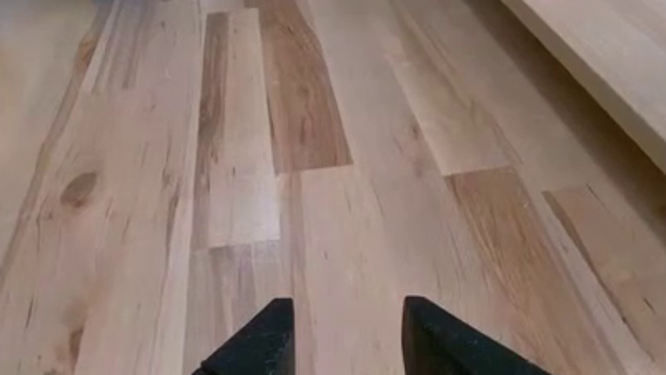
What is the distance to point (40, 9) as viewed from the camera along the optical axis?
503 millimetres

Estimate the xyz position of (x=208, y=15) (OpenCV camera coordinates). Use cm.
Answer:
(-10.6, -14.4, 46.4)

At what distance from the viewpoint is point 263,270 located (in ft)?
0.798

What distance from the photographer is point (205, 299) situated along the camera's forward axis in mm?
232

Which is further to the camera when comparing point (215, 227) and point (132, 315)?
point (215, 227)

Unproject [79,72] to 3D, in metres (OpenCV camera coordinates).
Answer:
(-0.190, -0.086, 0.400)

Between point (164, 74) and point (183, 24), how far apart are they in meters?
0.084

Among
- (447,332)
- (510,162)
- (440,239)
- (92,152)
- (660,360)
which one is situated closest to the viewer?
(447,332)

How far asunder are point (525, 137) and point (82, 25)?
377 mm

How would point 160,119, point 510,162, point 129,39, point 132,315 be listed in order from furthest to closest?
point 129,39
point 160,119
point 510,162
point 132,315

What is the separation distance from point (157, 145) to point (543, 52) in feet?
0.869

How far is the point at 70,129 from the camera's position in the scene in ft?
1.124

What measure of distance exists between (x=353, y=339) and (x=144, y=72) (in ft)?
0.899

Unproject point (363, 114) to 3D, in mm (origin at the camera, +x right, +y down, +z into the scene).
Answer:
(18, -44, 338)

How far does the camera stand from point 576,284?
231 millimetres

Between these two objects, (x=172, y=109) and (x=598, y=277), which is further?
(x=172, y=109)

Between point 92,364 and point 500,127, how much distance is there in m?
0.246

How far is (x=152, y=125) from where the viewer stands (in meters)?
0.340

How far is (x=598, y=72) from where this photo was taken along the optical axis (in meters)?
0.275

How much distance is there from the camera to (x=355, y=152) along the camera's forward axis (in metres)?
0.308

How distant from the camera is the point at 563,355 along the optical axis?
20.5 cm

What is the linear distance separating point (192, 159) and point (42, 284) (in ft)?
0.351

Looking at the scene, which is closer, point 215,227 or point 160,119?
point 215,227
